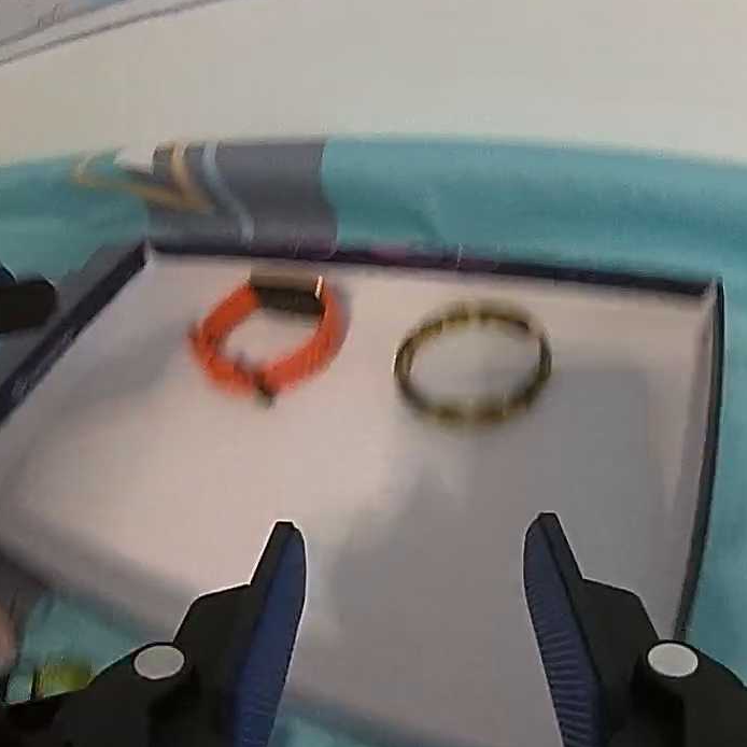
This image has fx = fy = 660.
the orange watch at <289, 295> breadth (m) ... 0.065
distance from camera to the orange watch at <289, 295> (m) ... 0.295
